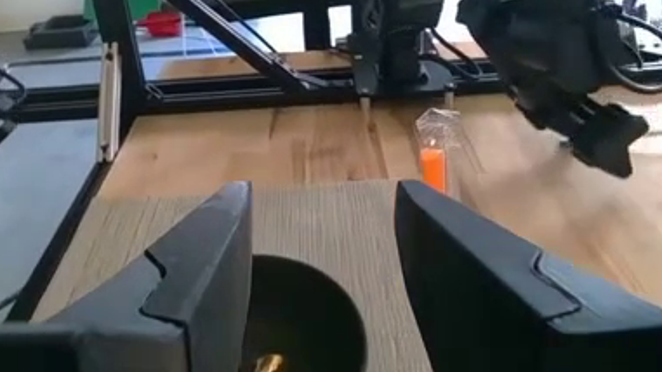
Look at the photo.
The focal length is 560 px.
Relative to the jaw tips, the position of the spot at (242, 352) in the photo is lower.
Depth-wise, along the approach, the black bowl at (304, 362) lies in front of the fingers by 8 in.
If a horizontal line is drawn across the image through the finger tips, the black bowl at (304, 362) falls below it.
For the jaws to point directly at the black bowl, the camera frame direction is down.
